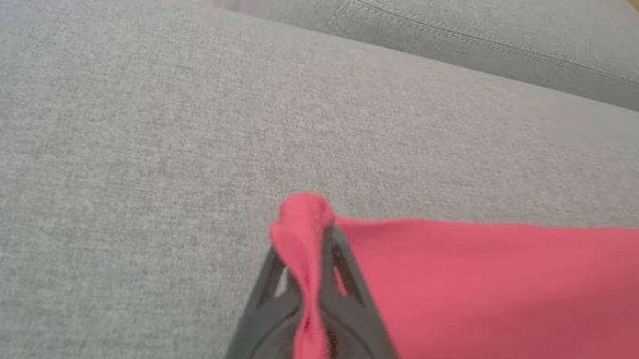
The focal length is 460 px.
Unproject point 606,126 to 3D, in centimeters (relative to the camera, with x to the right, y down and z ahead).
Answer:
(20.7, -3.8, 33.2)

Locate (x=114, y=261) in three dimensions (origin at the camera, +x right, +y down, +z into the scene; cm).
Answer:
(-6.2, 2.5, 13.4)

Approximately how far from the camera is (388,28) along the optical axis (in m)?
0.446

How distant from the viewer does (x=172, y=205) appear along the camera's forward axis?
154 mm

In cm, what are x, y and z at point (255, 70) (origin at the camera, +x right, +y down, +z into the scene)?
(-3.2, -5.4, 22.8)

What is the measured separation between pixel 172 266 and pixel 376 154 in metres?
0.107

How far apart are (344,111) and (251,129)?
2.10 inches

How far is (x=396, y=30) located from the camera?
448 mm

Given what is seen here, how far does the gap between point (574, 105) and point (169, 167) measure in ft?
1.027

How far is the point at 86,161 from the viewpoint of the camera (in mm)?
155

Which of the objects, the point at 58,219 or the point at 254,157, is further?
the point at 254,157

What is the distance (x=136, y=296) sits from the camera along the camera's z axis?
0.129m

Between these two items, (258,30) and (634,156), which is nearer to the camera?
(258,30)

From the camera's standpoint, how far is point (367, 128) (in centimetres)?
22.0

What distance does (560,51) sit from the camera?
20.13 inches

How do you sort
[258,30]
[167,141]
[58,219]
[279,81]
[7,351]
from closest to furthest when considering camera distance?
[7,351], [58,219], [167,141], [279,81], [258,30]

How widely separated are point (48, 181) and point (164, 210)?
38mm

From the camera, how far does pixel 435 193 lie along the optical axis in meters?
0.201

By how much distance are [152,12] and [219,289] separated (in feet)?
0.555

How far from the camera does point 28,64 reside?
18.1 centimetres

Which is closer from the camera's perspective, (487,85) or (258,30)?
(258,30)

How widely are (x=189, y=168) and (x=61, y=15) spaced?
0.113m

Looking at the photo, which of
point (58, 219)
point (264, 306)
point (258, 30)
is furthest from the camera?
point (258, 30)
